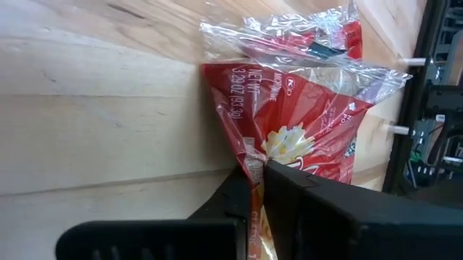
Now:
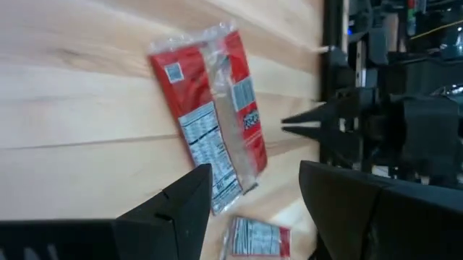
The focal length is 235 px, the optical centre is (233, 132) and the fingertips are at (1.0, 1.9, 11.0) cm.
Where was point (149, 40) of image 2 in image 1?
[247, 11]
